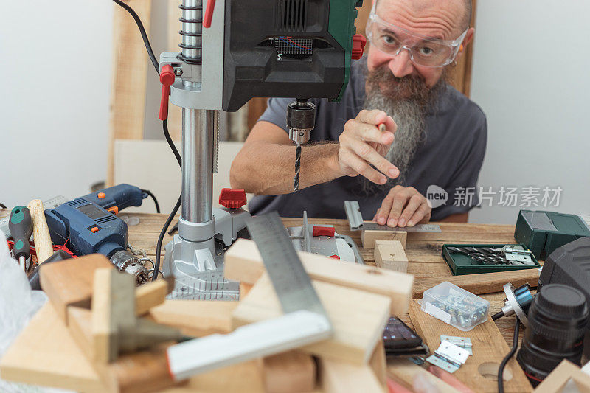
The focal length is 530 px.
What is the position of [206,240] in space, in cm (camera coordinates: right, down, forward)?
(-17, 9, 103)

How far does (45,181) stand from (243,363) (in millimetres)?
2313

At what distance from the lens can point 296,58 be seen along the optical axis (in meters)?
0.89

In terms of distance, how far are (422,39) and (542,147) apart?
1.44 meters

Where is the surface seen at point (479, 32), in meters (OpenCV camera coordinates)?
(0.89, -0.79, 2.58)

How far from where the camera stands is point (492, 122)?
2.75 metres

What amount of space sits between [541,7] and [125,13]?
6.27 feet

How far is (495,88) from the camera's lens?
2674mm

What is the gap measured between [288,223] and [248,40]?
618mm

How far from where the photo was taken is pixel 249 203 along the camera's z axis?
1.98 meters

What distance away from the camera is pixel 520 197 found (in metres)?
2.82

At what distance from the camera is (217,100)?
905 mm

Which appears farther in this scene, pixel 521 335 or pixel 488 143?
pixel 488 143

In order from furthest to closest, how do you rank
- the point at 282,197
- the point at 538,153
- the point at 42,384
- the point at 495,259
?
1. the point at 538,153
2. the point at 282,197
3. the point at 495,259
4. the point at 42,384

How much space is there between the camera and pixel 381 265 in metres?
1.15

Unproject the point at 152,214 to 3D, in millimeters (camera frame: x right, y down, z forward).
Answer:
(-373, 48, 1394)

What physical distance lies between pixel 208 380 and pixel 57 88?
7.36 feet

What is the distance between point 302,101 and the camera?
93 cm

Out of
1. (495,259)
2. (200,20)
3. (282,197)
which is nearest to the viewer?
(200,20)

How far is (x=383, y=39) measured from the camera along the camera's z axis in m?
1.69

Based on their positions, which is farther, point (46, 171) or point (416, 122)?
point (46, 171)

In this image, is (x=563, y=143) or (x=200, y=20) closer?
(x=200, y=20)

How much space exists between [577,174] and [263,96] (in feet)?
7.90
